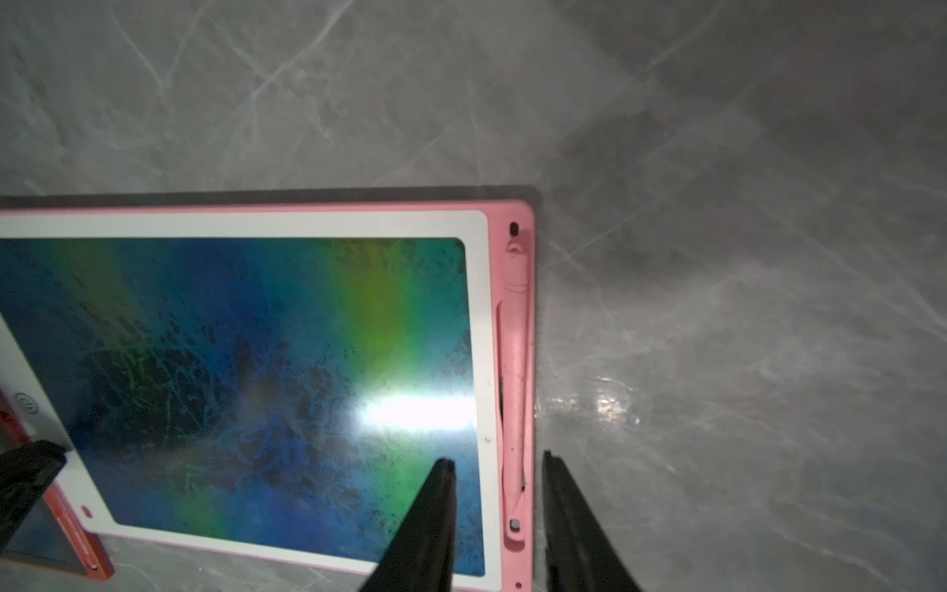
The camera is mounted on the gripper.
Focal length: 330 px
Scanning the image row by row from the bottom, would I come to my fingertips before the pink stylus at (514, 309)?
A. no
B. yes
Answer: B. yes
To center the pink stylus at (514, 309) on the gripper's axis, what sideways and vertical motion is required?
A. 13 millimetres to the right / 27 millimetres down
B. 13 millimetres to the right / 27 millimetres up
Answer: B. 13 millimetres to the right / 27 millimetres up
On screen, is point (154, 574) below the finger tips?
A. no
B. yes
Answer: B. yes
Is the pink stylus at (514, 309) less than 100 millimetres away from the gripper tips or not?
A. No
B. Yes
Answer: B. Yes
